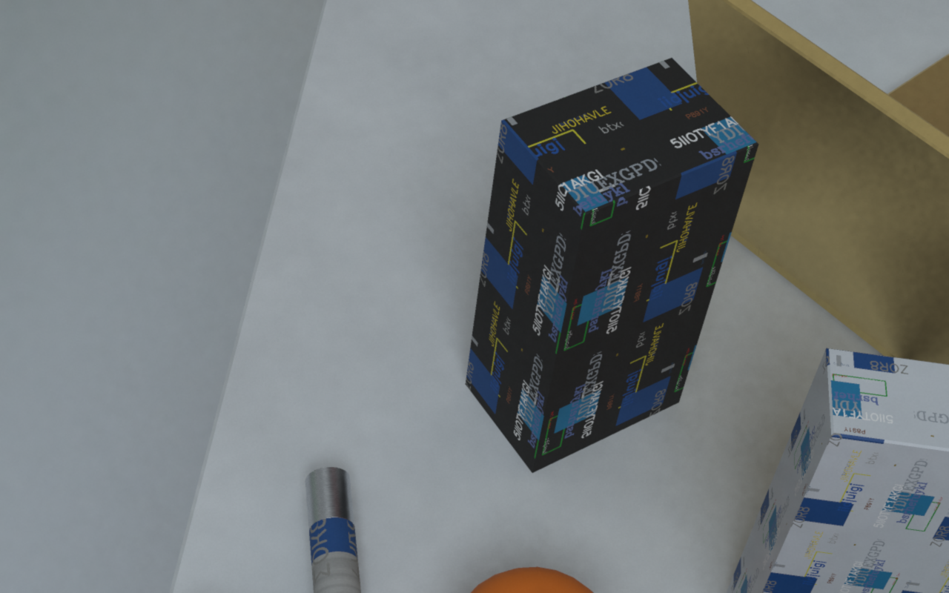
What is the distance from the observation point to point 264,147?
176.1 centimetres

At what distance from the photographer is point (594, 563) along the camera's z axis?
73.1 cm

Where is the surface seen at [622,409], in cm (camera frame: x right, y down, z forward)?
(7.2, 5.5, 76.6)

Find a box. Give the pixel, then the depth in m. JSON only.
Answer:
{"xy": [602, 257], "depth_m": 0.655}

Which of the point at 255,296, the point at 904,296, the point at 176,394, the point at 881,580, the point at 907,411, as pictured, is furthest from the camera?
the point at 176,394

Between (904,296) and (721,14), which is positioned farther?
(904,296)

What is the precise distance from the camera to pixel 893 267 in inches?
29.20

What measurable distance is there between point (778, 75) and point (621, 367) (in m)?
0.15

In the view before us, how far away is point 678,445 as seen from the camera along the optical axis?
78.1 cm

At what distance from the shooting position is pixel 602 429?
0.77 m

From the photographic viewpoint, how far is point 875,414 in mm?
571

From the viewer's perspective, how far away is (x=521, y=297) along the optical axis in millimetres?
701

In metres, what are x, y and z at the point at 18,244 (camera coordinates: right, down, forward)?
(-0.475, -0.054, 1.634)

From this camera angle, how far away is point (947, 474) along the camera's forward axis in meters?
0.57

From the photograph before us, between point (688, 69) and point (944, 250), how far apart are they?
316 mm

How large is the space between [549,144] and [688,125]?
0.203 feet

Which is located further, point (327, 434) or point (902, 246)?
point (327, 434)

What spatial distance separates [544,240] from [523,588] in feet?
0.48
